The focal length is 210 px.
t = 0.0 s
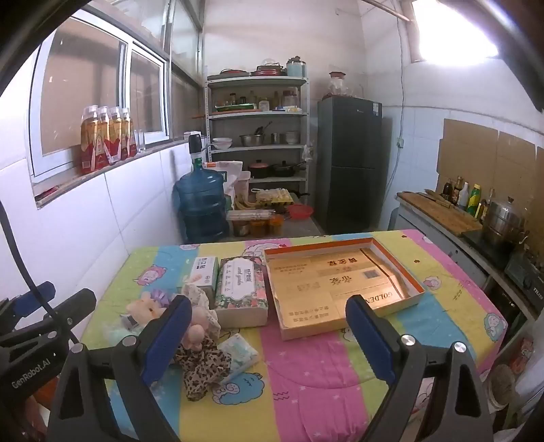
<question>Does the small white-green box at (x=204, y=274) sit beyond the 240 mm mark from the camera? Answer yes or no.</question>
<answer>yes</answer>
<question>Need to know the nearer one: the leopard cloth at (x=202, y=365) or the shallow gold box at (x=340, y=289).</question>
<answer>the leopard cloth</answer>
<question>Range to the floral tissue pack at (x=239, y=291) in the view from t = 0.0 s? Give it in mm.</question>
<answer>about 331 mm</answer>
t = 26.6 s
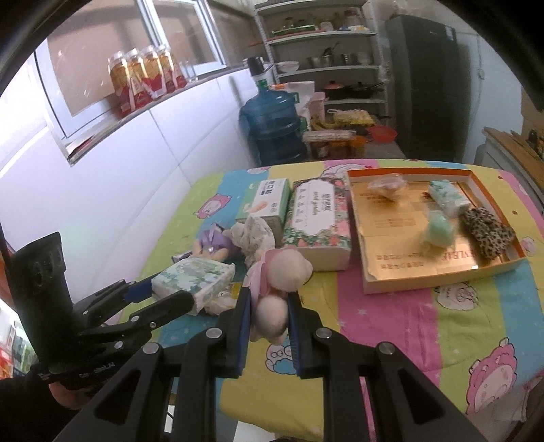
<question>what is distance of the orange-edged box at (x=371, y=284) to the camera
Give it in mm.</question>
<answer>about 211 mm</answer>
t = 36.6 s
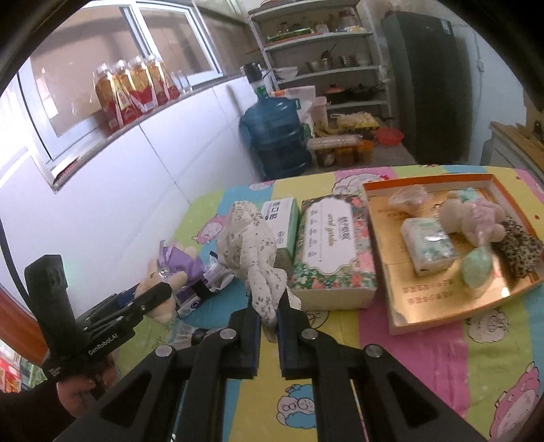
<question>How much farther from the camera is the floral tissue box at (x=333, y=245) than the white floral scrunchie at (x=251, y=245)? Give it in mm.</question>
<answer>about 92 mm</answer>
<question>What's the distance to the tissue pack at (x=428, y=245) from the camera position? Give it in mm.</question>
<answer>about 191 mm</answer>
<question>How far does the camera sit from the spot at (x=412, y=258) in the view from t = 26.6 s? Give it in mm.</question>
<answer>about 234 mm</answer>
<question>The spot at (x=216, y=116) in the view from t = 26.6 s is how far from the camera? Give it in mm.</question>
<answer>about 698 mm</answer>
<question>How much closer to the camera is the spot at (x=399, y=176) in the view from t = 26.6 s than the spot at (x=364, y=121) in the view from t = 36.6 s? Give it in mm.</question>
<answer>864 mm</answer>
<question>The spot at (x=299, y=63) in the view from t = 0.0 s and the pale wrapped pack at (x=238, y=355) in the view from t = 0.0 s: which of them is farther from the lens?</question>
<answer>the spot at (x=299, y=63) in the view from t = 0.0 s</answer>
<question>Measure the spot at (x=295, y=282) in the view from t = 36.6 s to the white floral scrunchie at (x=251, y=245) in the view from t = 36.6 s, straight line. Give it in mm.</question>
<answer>about 97 mm</answer>
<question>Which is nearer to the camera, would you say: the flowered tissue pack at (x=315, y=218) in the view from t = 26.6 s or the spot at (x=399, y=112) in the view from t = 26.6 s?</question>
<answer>the flowered tissue pack at (x=315, y=218) in the view from t = 26.6 s</answer>
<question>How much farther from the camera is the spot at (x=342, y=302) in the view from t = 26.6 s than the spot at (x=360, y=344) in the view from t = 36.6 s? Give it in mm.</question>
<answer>54 mm</answer>
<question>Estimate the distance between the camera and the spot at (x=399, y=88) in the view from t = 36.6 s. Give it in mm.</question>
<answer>about 1306 mm</answer>
